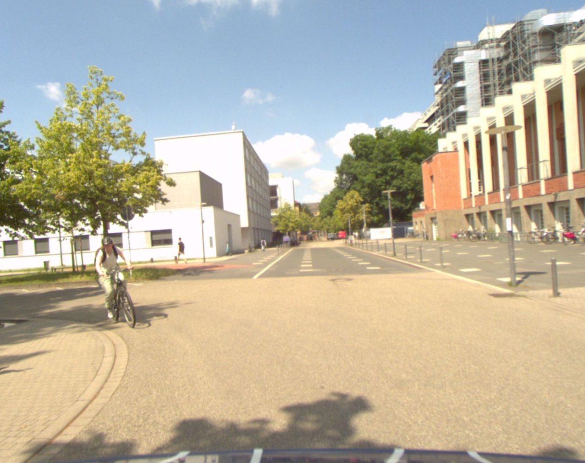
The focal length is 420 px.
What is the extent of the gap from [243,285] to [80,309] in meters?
5.08

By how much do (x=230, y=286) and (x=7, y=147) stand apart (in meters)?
11.6

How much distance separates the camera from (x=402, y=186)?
71456 mm

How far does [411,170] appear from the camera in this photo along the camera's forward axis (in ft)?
244

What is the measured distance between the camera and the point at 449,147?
153 feet

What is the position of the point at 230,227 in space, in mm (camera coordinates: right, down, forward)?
(-6914, -346, 44913)

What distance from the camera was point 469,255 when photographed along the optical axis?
69.2 feet

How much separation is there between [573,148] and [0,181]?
31.2 meters

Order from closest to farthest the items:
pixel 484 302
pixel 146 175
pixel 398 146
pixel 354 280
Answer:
pixel 484 302 < pixel 354 280 < pixel 146 175 < pixel 398 146

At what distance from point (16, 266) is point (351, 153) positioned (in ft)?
194

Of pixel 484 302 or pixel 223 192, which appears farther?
pixel 223 192

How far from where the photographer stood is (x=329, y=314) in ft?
27.7

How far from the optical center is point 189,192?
38.6 meters

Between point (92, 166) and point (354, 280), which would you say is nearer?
point (354, 280)

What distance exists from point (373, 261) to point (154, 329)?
50.4 feet

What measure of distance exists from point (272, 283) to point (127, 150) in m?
8.42

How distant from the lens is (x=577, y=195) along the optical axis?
25.7 meters

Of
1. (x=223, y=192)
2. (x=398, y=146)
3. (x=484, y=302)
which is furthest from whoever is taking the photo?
(x=398, y=146)

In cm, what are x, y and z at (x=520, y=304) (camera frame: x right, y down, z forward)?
(456, 148, 888)

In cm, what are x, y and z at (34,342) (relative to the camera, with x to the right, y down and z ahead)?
(-470, 200, 713)

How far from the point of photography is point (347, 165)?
3120 inches

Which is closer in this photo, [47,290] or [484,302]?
[484,302]

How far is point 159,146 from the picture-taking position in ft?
184
